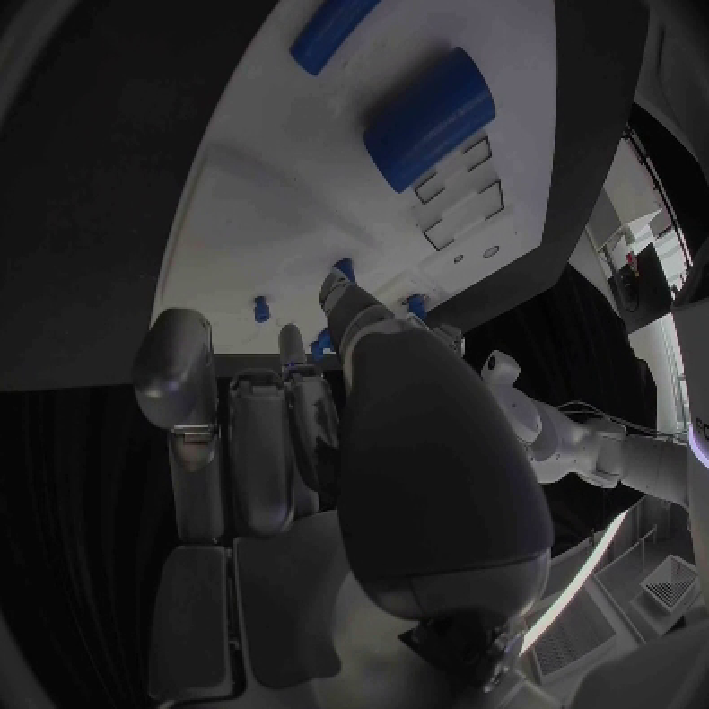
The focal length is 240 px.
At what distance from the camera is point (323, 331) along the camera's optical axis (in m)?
0.330

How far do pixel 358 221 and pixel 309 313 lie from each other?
13.0 cm

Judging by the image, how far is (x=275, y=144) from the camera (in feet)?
0.329

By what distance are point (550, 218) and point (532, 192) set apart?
9.0 cm

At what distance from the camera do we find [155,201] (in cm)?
9.9

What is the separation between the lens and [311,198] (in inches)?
5.37

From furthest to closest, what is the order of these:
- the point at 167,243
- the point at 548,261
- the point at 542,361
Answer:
the point at 542,361, the point at 548,261, the point at 167,243

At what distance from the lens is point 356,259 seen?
190 mm

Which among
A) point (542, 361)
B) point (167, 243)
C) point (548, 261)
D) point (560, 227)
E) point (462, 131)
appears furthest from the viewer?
point (542, 361)

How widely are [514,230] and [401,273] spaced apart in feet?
0.475

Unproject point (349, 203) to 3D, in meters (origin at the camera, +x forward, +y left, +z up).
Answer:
(0.152, 0.004, 0.082)

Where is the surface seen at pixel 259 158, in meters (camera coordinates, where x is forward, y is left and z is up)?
(0.104, 0.049, 0.081)

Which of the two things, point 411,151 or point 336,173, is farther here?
point 336,173

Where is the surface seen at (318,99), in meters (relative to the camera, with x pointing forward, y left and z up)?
(0.088, 0.017, 0.094)

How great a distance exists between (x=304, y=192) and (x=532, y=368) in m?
1.356

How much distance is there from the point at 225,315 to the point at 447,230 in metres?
0.209

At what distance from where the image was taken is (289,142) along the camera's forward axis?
4.04 inches

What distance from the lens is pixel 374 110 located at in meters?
0.100

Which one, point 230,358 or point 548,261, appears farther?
point 548,261

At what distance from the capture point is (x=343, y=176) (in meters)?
0.132

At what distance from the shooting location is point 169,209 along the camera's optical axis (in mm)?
108

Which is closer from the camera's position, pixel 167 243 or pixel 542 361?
pixel 167 243

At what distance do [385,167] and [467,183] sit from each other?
0.078 m
